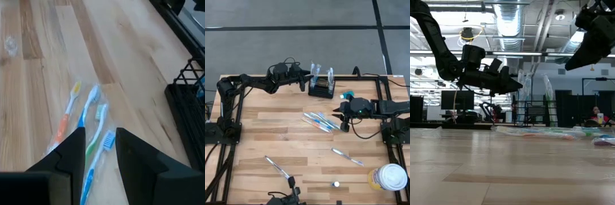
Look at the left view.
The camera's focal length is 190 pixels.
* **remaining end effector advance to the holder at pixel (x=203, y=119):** 171 mm
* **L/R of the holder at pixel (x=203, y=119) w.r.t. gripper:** right
